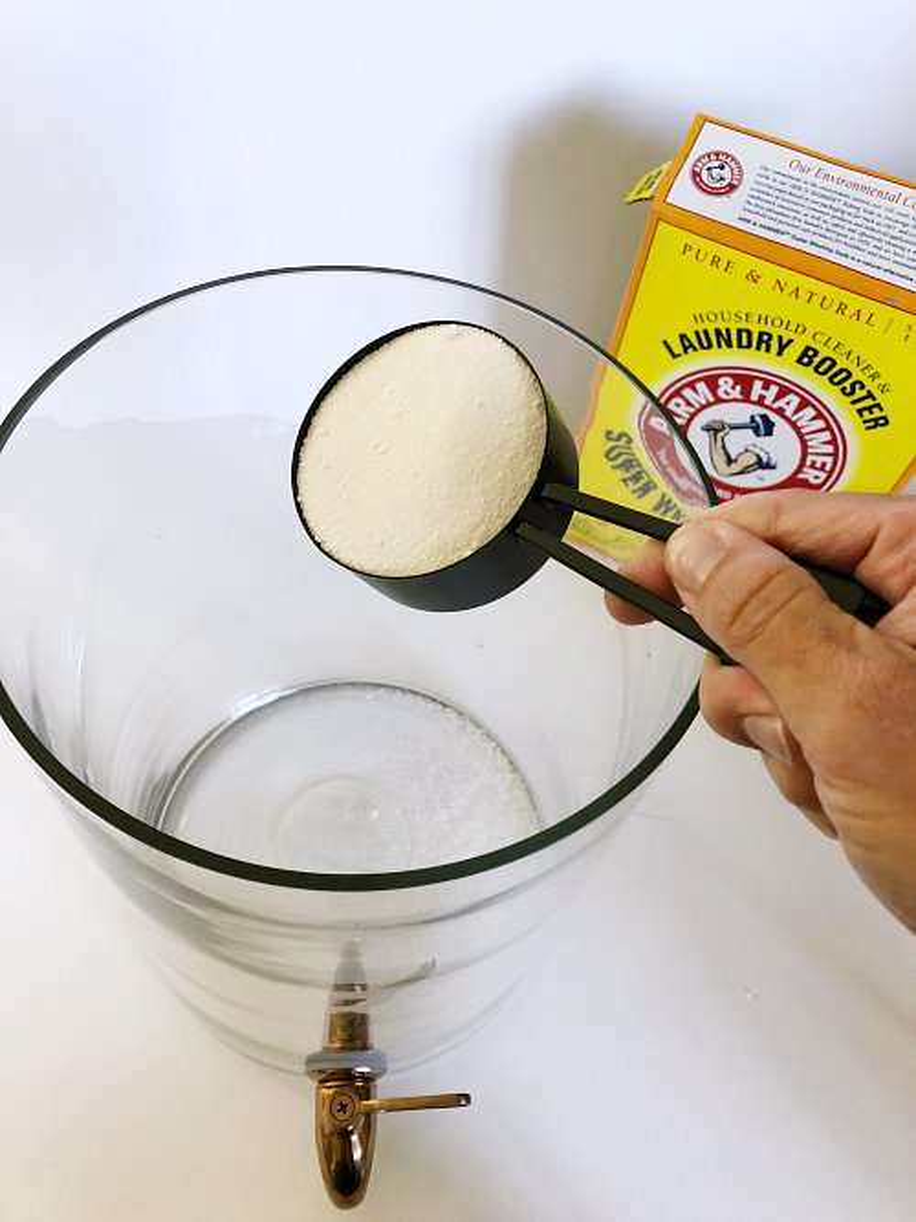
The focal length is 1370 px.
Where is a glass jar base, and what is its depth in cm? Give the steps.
Pixel: (350, 785)
Edge pixels: (171, 788), (526, 785)
Size in pixels = √((526 - 171)² + (788 - 785)²) = 355 px
True size ≈ 14.8 cm
Distance from the camera = focal length × true size / size in pixels = 1370 × 14.8 / 355 = 57.1 cm
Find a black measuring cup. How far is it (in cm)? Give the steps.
Pixel: (546, 532)
Edge pixels: (294, 466), (882, 614)
Size in pixels = √((882 - 294)² + (614 - 466)²) = 606 px
True size ≈ 18.6 cm
Distance from the camera = focal length × true size / size in pixels = 1370 × 18.6 / 606 = 42.0 cm
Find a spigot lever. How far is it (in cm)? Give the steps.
Pixel: (413, 1103)
Edge pixels: (359, 1107), (469, 1100)
Size in pixels = √((469 - 359)² + (1107 - 1100)²) = 110 px
True size ≈ 3.5 cm
Distance from the camera = focal length × true size / size in pixels = 1370 × 3.5 / 110 = 43.6 cm
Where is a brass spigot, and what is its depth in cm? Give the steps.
Pixel: (352, 1089)
Edge pixels: (352, 944), (352, 1208)
Size in pixels = 1208 - 944 = 264 px
True size ≈ 8.4 cm
Distance from the camera = focal length × true size / size in pixels = 1370 × 8.4 / 264 = 43.6 cm
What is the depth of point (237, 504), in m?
0.56
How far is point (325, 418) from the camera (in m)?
0.46
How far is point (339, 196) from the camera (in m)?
0.56
